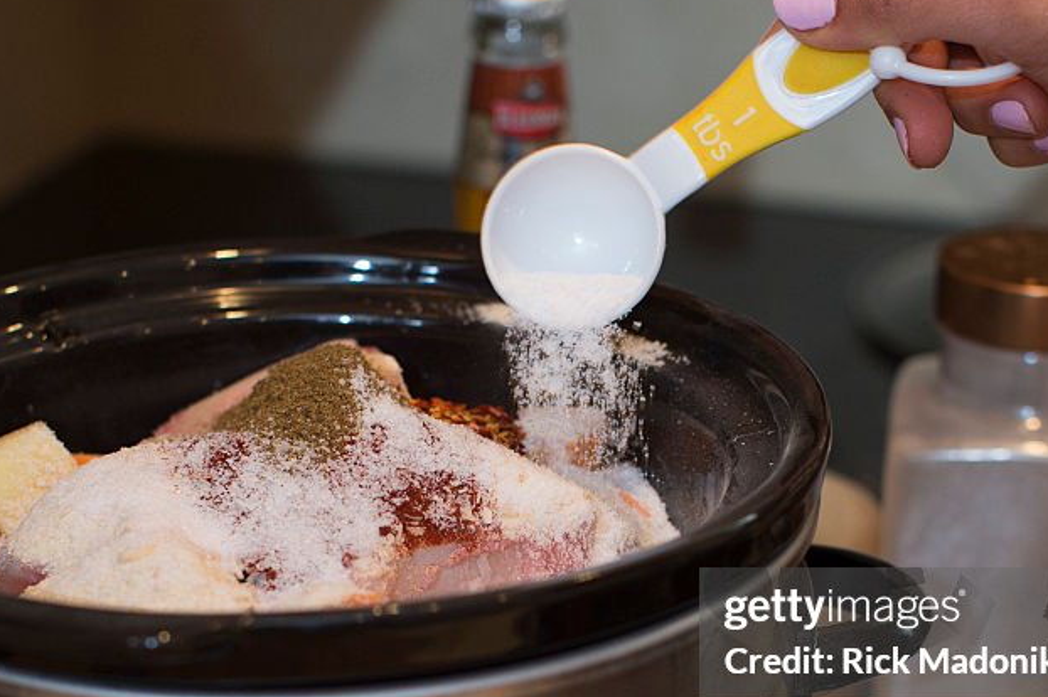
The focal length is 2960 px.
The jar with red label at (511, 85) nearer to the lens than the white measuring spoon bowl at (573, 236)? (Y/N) N
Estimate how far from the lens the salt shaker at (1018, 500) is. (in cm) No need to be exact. roughly 79 cm
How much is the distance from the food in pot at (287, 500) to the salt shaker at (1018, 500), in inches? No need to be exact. roughly 9 in
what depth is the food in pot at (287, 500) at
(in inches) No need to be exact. roughly 25 in
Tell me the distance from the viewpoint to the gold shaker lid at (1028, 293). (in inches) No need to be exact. roughly 30 in
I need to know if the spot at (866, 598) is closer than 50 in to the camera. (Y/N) Y
